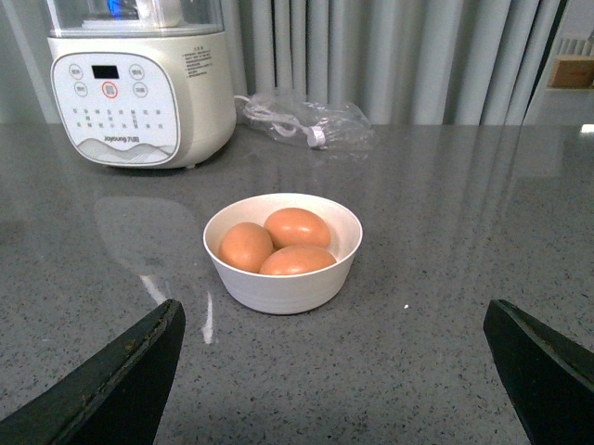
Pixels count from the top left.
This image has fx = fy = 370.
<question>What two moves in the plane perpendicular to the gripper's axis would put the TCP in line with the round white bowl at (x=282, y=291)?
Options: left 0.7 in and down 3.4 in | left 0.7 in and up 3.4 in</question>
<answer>left 0.7 in and down 3.4 in</answer>
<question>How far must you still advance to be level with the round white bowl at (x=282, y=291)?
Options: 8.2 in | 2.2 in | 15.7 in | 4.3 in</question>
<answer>4.3 in</answer>
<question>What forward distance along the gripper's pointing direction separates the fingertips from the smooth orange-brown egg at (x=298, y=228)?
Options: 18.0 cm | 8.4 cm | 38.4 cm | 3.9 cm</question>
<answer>18.0 cm</answer>
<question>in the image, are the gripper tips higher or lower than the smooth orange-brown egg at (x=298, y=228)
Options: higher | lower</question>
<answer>lower</answer>
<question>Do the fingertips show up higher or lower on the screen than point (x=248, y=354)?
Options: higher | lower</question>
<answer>higher</answer>
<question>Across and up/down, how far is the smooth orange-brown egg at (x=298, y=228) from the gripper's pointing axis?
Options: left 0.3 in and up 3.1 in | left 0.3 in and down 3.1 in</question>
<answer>left 0.3 in and down 3.1 in</answer>
